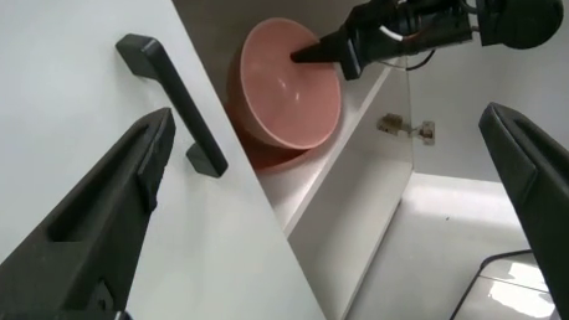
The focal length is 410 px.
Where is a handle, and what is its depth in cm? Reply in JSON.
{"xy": [142, 51], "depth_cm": 19.2}
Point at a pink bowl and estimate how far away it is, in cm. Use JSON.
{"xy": [285, 93], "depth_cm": 47.2}
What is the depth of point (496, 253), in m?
0.785
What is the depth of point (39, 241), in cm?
7.8
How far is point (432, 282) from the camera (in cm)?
76.6
